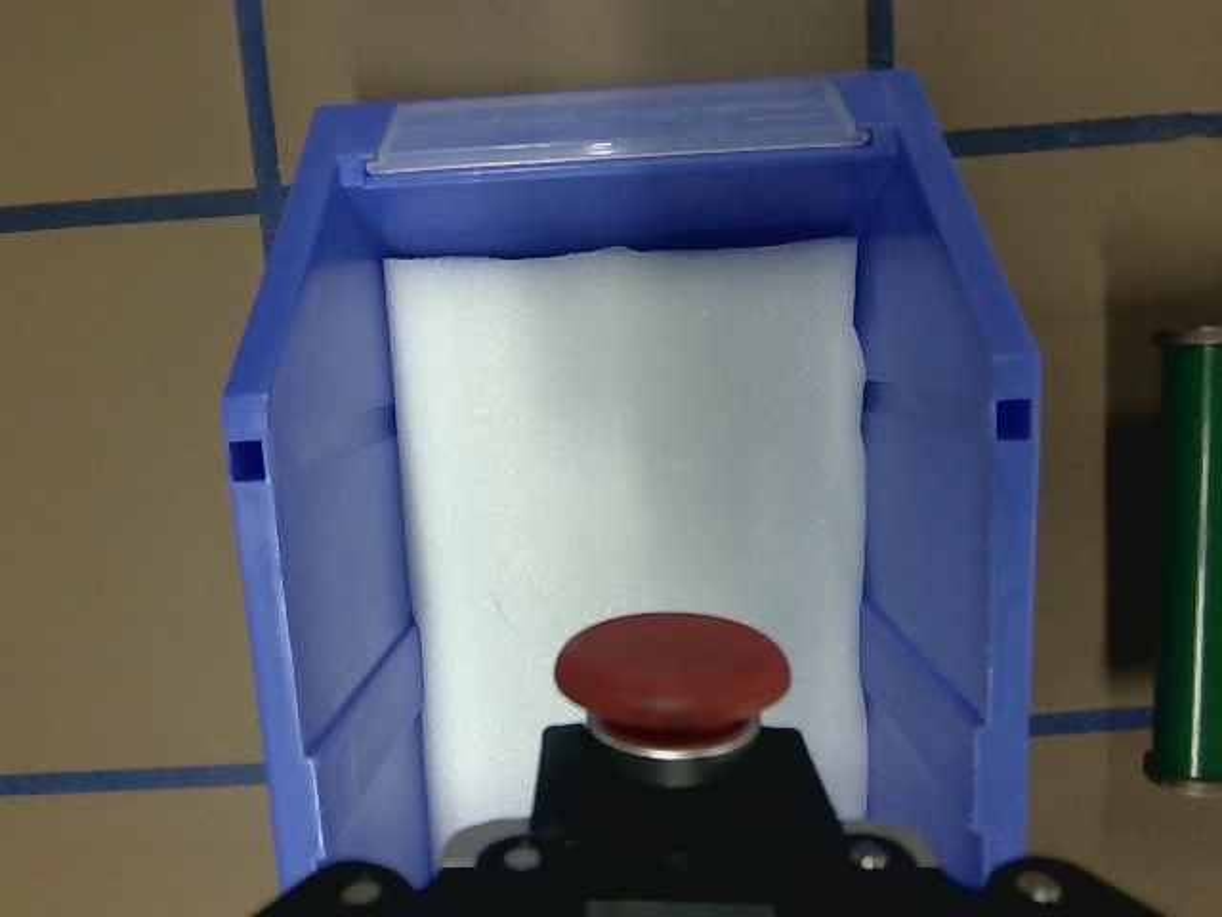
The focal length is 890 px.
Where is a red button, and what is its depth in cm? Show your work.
Location: (676, 679)
Endpoints: (556, 679), (789, 679)
Span in the image = 789 − 556 = 233 px
Real span ≈ 3.9 cm
Distance = focal length × real span / span in the image = 890 × 3.9 / 233 = 14.9 cm
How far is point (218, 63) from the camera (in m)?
0.338
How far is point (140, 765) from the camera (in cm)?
38.0
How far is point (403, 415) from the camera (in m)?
0.326
